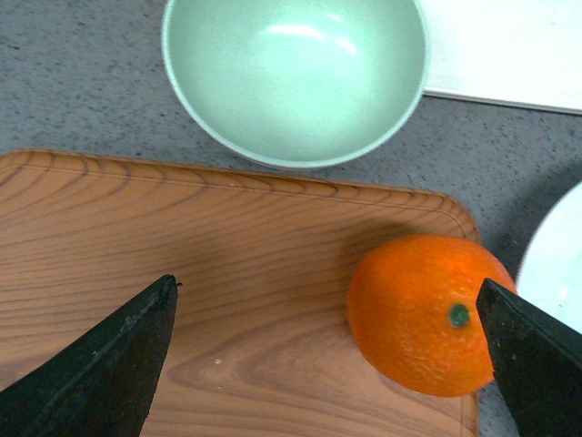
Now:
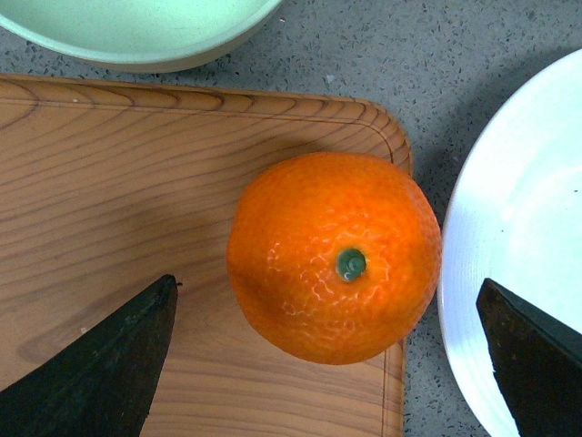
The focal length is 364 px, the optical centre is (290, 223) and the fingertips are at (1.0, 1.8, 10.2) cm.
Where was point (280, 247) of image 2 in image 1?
[408, 299]
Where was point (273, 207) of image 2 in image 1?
[401, 271]
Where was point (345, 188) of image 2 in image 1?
[453, 261]
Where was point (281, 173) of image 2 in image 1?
[404, 248]
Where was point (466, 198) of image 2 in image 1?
[531, 275]
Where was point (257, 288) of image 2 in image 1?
[388, 329]
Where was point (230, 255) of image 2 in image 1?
[363, 305]
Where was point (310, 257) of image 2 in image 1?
[430, 308]
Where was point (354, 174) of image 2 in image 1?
[458, 251]
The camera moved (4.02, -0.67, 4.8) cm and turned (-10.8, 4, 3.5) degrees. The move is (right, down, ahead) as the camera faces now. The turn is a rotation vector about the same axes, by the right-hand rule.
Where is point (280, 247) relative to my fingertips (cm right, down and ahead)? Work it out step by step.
Same point in image 1: (408, 299)
Lens distortion: small
Without the rotation = (408, 299) rotated by (10.8, -4, -3.5) degrees = (381, 222)
Disparity in x = 381 - 280 = 101 px
Pixels from centre = 381 - 290 = 91 px
Depth = (focal length · move right - pixels from centre · move ahead) / disparity = (364 · 4.02 - 91 · 4.8) / 101 = (1463.28 - 436.8) / 101 = 1026.48 / 101 = 10.2 cm
Right of the camera = (x - centre x) · depth / focal length = (280 - 290) · 10.2 / 364 = -0.3 cm
Down from the camera = (y - centre y) · depth / focal length = (247 - 223) · 10.2 / 364 = 0.7 cm
Offset = (right, down, depth) - fingertips = (-0.3, 0.7, 10.2) - (1.0, 1.8, 10.2) = (-1.3, -1.1, 0.0) cm
Is that point where the fingertips would close? maybe
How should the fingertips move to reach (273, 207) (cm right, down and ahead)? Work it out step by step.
Same point in image 1: (401, 271)
Lens distortion: small
Without the rotation = (401, 271) rotated by (10.8, -4, -3.5) degrees = (374, 196)
Disparity in x = 374 - 273 = 101 px
Pixels from centre = 374 - 290 = 84 px
Depth = (focal length · move right - pixels from centre · move ahead) / disparity = (364 · 4.02 - 84 · 4.8) / 101 = (1463.28 - 403.2) / 101 = 1060.08 / 101 = 10.5 cm
Right of the camera = (x - centre x) · depth / focal length = (273 - 290) · 10.5 / 364 = -0.5 cm
Down from the camera = (y - centre y) · depth / focal length = (207 - 223) · 10.5 / 364 = -0.5 cm
Offset = (right, down, depth) - fingertips = (-0.5, -0.5, 10.5) - (1.0, 1.8, 10.2) = (-1.5, -2.3, 0.3) cm
Is that point where the fingertips would close? no
